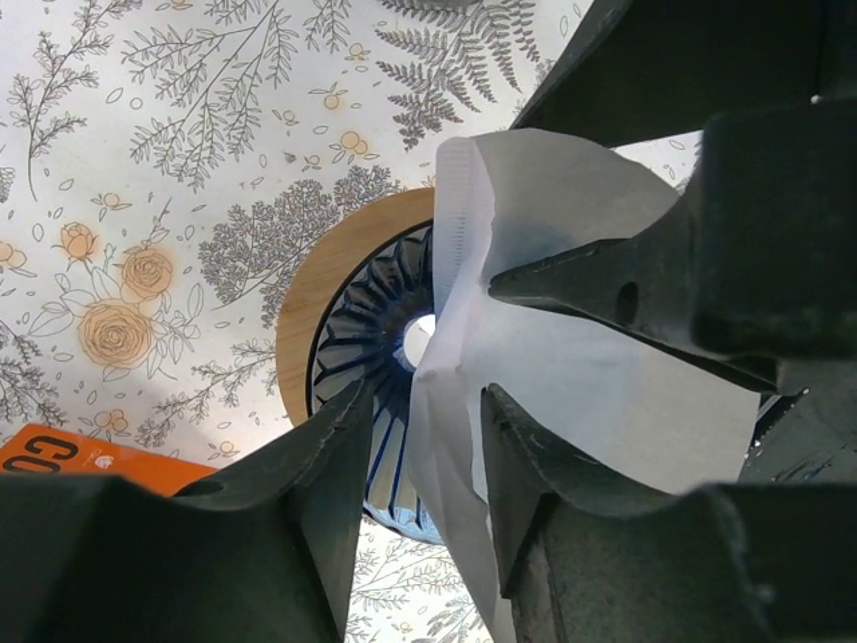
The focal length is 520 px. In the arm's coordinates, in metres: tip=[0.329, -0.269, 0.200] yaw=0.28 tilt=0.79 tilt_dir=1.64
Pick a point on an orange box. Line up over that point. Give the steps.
Orange box: pixel (40, 449)
Where the gripper would land: (364, 327)
Offset right in the picture ≈ -0.179 m
Offset up in the picture ≈ -0.064 m
Picture right, in the arm's axes = (cos(yaw), sin(yaw)) = (cos(0.28), sin(0.28)) = (0.961, 0.276)
Picture up, in the arm's axes = (-sin(yaw), cos(yaw)) = (-0.276, 0.961)
Move = offset right × picture right + offset up × picture up = -0.179 × (0.961, 0.276) + (-0.064) × (-0.276, 0.961) = (-0.154, -0.111) m
Target = tip + move = (0.329, -0.269) + (-0.154, -0.111) = (0.175, -0.380) m
Distance to move = √((-0.154)² + (-0.111)²) = 0.190 m
Lined up before moving (within 0.02 m)? 0.190 ≥ 0.02, so no
